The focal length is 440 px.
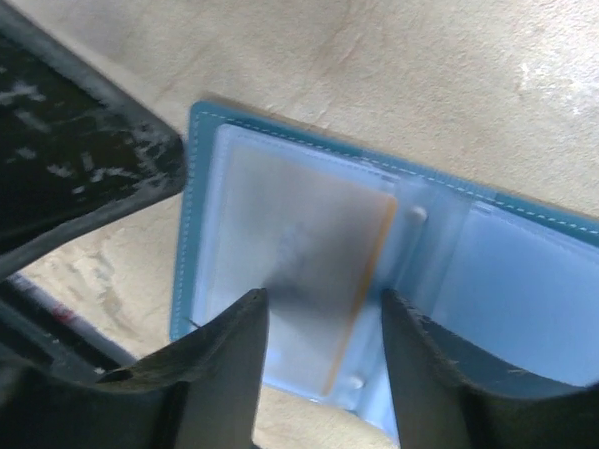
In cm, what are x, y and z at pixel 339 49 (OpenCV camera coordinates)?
(1.2, -5.2, 12.8)

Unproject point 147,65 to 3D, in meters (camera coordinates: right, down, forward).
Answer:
(-0.051, -0.054, 0.150)

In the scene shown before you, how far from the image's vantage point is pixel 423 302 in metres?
0.14

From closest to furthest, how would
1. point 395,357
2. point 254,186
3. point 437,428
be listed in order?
point 437,428 → point 395,357 → point 254,186

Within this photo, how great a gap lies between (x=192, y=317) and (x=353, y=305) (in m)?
0.07

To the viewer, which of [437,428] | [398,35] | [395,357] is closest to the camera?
[437,428]

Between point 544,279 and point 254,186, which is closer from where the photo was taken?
point 544,279

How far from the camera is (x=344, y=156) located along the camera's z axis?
0.14m

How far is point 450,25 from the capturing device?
0.381ft

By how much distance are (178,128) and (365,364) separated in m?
0.11

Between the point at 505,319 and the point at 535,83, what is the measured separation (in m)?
0.07

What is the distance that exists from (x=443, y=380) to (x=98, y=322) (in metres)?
0.18

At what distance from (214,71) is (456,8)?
7.6cm

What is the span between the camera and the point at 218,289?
170 mm

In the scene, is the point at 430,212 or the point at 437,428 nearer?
the point at 437,428

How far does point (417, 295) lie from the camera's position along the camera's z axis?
14.2 cm

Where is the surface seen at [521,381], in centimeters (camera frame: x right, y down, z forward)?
(3.7, 2.6, 6.9)

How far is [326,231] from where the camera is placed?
0.15m

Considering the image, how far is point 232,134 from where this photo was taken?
5.74 inches

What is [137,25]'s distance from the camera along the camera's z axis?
5.75 inches

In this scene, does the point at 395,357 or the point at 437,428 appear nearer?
the point at 437,428

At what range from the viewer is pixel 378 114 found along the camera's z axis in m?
0.13

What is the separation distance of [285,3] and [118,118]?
0.07 metres
